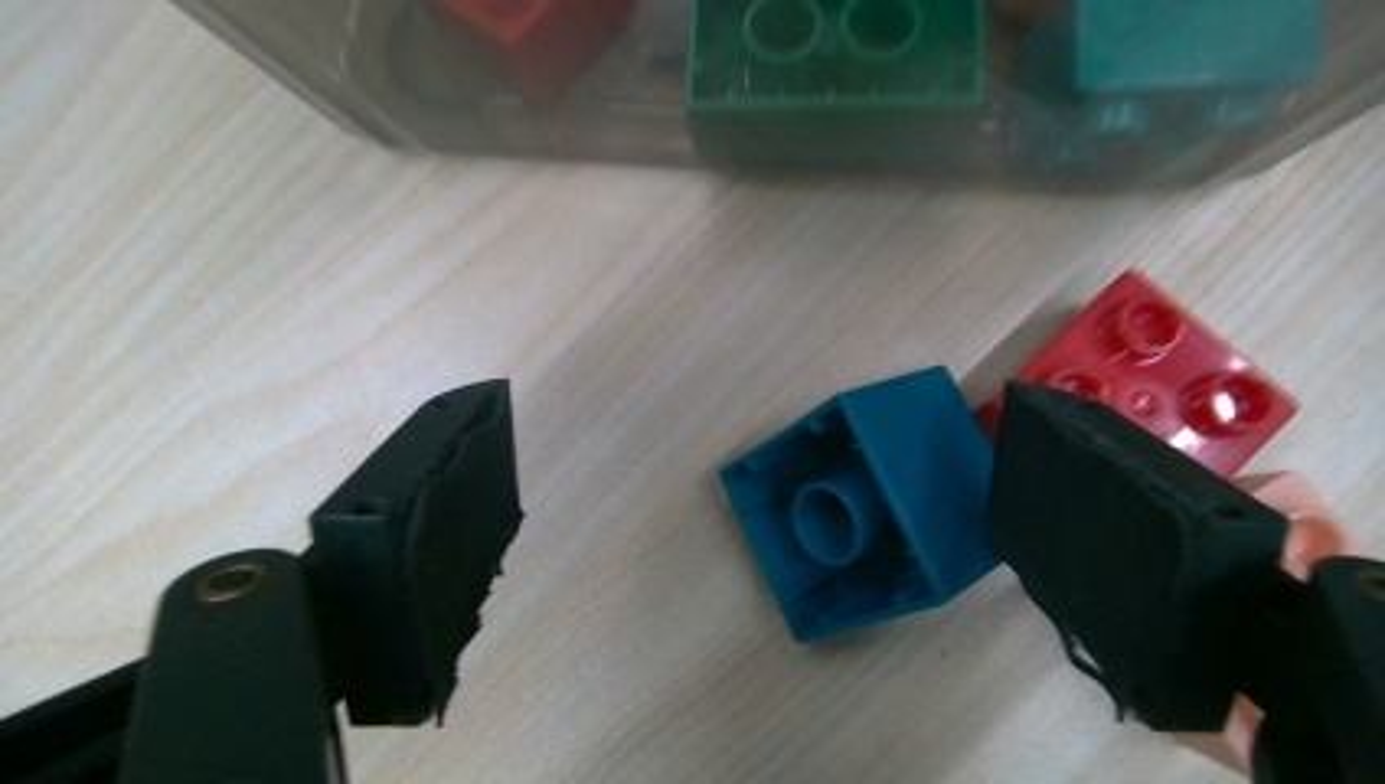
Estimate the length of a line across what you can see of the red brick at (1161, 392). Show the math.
Actual size ≈ 3.2 cm
Edge pixels: (1071, 318), (1245, 461)
Apparent size = √((1245 - 1071)² + (461 - 318)²) = 225 px
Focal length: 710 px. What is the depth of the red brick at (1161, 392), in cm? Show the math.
Depth = focal length · actual size / apparent size = 710 · 3.2 / 225 = 10.1 cm
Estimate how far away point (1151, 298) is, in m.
0.11
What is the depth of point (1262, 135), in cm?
10.5
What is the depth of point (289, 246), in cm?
15.3
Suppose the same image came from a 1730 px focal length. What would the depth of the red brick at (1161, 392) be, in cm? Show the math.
Depth = focal length · actual size / apparent size = 1730 · 3.2 / 225 = 24.6 cm
